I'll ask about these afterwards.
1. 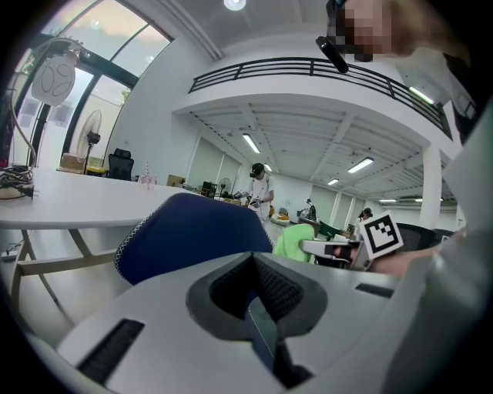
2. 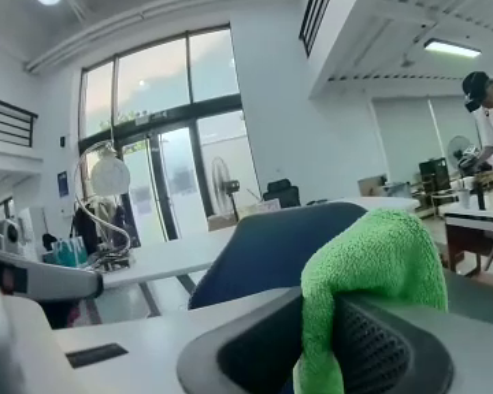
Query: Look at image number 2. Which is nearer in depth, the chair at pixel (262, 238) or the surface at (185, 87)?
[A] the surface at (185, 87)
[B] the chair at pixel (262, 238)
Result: B
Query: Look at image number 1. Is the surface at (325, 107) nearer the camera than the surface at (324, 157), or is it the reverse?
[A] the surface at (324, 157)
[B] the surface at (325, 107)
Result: B
